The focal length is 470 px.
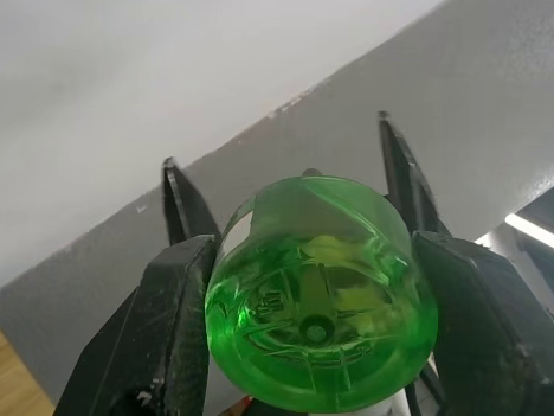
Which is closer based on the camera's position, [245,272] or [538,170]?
[245,272]

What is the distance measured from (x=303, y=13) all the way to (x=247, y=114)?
25.6 cm

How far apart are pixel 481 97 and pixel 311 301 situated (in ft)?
2.325

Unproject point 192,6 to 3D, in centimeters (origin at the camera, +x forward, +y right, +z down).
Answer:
(24.3, -4.3, -10.4)

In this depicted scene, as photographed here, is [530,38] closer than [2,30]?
No

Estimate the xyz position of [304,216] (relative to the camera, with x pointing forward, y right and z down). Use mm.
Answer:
(88, 5, 1)

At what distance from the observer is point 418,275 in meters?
0.084

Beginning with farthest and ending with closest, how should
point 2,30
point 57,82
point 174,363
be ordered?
point 57,82 > point 2,30 > point 174,363

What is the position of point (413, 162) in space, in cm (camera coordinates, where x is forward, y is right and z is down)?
(16.8, 4.9, -1.6)

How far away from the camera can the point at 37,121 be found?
253mm

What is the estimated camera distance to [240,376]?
3.47 inches

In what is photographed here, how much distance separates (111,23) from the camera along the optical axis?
8.23 inches

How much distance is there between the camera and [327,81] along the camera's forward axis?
2.213 feet

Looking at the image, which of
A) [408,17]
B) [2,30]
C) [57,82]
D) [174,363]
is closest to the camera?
[174,363]

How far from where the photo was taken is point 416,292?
82 mm

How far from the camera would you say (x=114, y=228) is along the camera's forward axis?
26.86 inches

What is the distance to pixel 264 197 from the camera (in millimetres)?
103

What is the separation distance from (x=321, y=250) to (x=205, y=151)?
599 millimetres

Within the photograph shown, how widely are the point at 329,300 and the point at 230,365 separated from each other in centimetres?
2.3

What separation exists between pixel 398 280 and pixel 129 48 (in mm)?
209

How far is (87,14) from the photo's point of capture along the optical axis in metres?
0.192

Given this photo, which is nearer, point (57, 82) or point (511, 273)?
point (511, 273)
